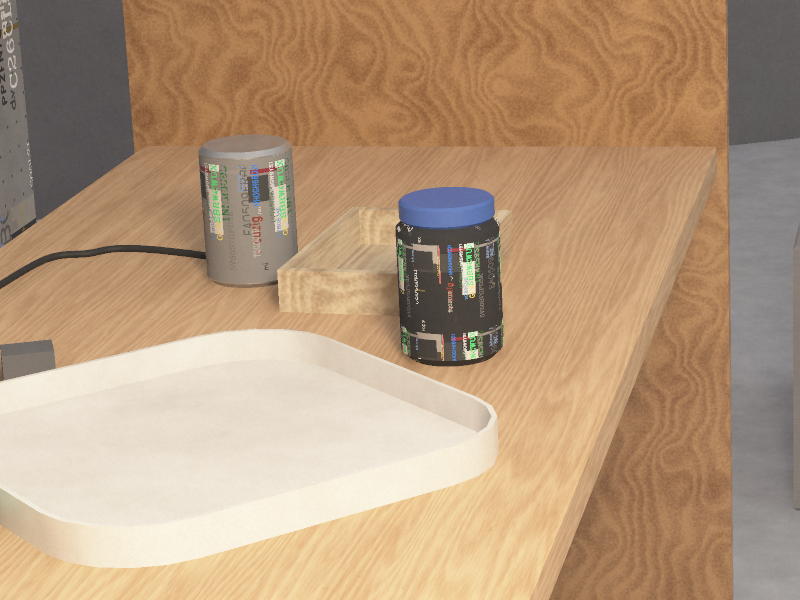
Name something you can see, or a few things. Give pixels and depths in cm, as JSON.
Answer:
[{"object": "block", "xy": [26, 358], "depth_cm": 170.4}, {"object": "can", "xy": [247, 208], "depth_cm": 189.8}]

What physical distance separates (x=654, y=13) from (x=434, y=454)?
3.118 feet

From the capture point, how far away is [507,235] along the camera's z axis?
1973 millimetres

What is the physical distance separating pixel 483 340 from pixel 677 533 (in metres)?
0.814

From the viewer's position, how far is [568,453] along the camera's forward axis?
1.514 metres

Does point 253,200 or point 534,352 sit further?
point 253,200

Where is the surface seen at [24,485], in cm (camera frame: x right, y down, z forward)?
(-23.2, 11.5, 149.6)

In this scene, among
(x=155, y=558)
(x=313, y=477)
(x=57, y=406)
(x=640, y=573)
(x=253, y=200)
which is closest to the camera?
(x=155, y=558)

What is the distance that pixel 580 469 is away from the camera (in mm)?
1487

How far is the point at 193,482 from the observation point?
148.7 centimetres

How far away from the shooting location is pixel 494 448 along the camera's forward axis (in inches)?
59.16

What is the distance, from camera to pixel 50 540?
1386 mm

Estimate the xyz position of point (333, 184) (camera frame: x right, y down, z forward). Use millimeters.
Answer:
(-62, -107, 2251)

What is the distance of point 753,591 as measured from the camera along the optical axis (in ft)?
10.147

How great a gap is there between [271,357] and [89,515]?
31.0 centimetres

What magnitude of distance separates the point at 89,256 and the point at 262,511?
2.252ft

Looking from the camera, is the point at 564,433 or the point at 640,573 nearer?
the point at 564,433

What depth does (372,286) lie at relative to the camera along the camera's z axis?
71.78 inches
